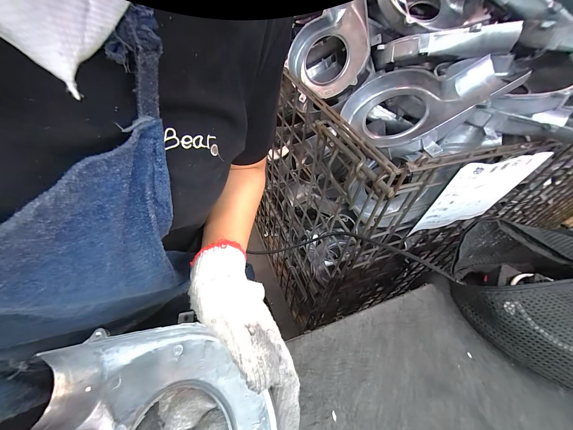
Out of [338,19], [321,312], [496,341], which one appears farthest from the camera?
[321,312]

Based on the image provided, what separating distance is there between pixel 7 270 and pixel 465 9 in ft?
2.115

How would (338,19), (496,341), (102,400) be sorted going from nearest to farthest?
(102,400) → (496,341) → (338,19)

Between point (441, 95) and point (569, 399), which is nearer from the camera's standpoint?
point (569, 399)

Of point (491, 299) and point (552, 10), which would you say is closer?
point (491, 299)

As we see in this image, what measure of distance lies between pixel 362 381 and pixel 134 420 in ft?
0.642

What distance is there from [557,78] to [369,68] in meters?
0.262

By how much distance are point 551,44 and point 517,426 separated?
1.546 feet

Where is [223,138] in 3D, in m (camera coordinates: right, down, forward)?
(-0.055, -0.067, 0.215)

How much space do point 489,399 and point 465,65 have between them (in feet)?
1.439

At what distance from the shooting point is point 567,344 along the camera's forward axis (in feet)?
0.752

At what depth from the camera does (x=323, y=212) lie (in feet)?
1.755

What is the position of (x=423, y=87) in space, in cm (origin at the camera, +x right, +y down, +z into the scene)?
(20.1, -18.8, 36.4)

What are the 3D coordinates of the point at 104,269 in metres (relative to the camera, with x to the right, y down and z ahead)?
(-0.133, 0.040, 0.180)

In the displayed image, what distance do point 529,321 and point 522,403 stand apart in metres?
0.075

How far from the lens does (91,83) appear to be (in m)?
0.146

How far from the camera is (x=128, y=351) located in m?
0.221

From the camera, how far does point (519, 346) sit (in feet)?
0.808

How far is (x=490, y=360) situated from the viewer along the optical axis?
253mm

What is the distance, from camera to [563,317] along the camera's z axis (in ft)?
0.760

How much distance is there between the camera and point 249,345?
17.0 cm

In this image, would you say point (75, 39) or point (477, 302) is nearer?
point (75, 39)

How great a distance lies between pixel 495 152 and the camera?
0.340 metres
